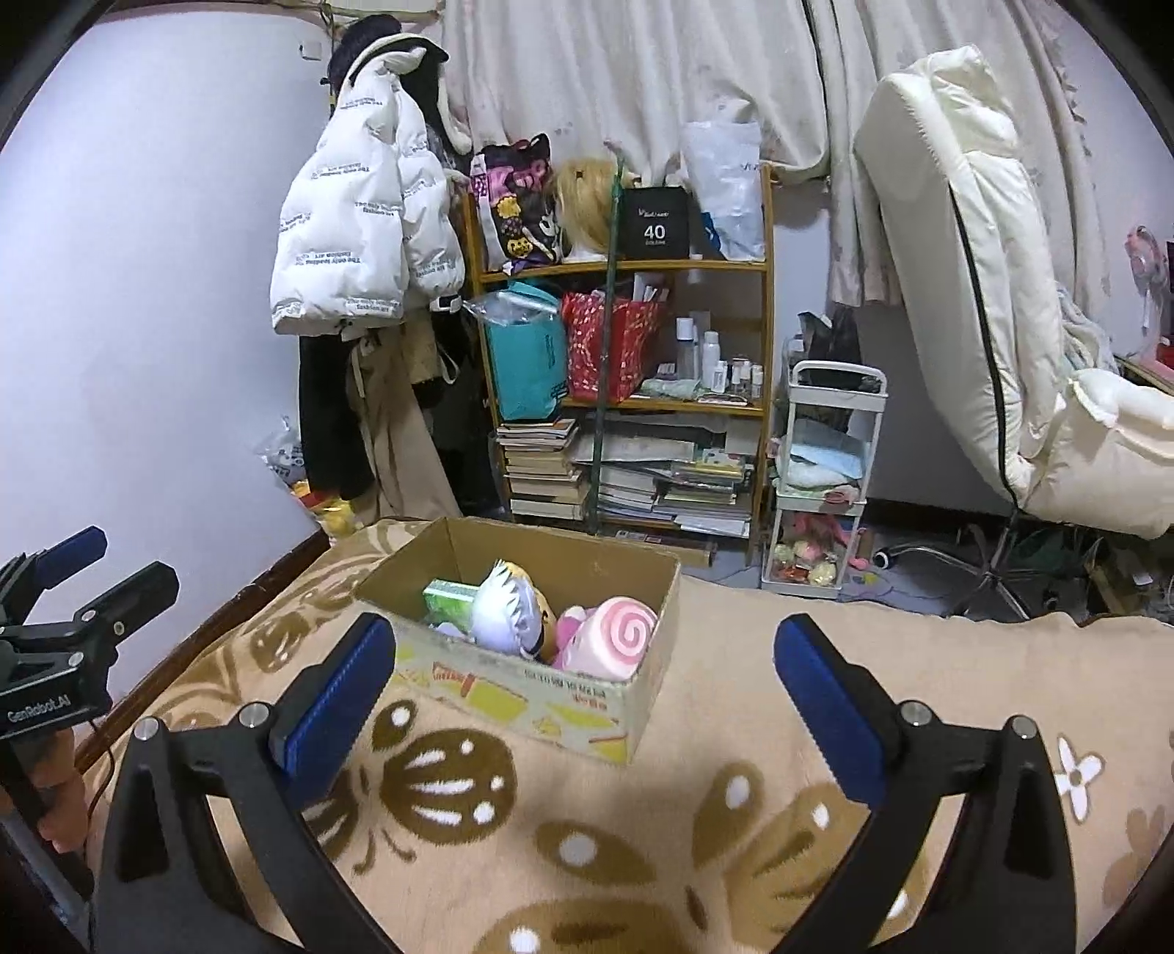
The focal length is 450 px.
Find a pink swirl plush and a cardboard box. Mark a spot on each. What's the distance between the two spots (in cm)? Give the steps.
Pink swirl plush: pixel (609, 643), depth ≈ 29.7 cm
Cardboard box: pixel (580, 713), depth ≈ 28.2 cm
Gap in the image plane ≈ 5.1 cm
Depth gap = 29.7 - 28.2 = 1.5 cm
Total distance = √(gap in the image plane² + depth gap²) = √(5.1² + 1.5²) = 5.3 cm
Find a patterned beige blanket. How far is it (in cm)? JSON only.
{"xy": [475, 836], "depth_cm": 25.4}
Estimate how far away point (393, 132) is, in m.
0.73
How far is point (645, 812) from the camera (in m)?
0.27
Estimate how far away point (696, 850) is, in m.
0.24
